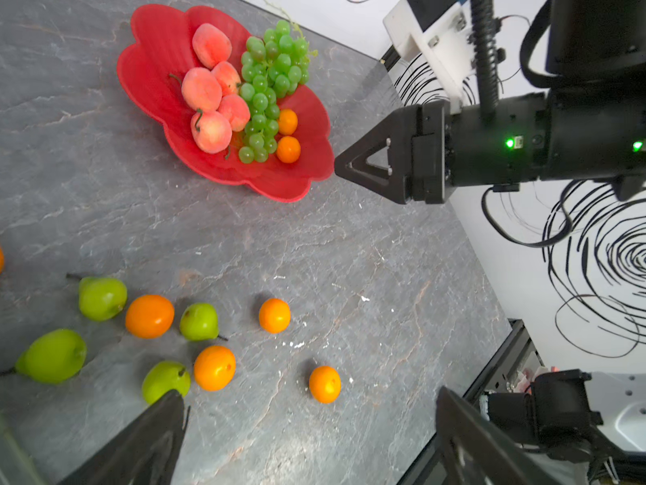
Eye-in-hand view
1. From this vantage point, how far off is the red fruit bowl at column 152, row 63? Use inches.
10.9
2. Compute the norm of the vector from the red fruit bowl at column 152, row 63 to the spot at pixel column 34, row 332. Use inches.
10.1
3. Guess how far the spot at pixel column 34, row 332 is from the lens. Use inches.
7.0
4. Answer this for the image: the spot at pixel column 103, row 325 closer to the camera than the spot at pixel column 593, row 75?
No.
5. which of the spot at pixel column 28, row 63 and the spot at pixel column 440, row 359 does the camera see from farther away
spot at pixel column 440, row 359
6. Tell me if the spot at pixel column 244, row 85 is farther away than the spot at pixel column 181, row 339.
Yes.
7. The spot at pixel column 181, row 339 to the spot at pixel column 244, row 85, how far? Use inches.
11.0
